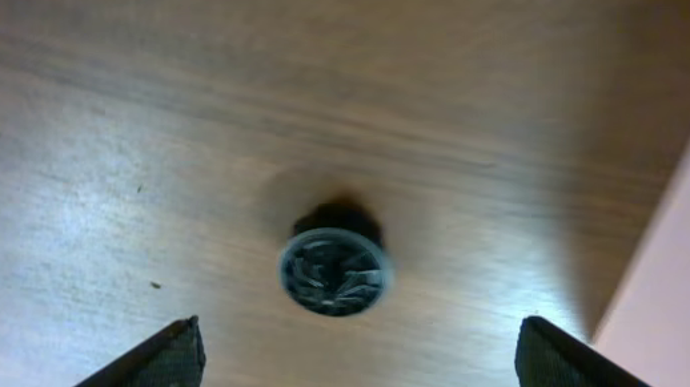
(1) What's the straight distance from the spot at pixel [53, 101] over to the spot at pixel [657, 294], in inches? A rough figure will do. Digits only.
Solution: 12
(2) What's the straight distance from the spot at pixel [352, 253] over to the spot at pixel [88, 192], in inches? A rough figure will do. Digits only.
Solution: 5
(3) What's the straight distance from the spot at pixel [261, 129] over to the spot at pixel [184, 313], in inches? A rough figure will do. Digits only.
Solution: 5
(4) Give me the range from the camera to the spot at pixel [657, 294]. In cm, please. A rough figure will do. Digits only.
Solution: 21
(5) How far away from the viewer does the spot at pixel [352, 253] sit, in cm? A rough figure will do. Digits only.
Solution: 19
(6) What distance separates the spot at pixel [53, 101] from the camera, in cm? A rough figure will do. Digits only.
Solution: 20
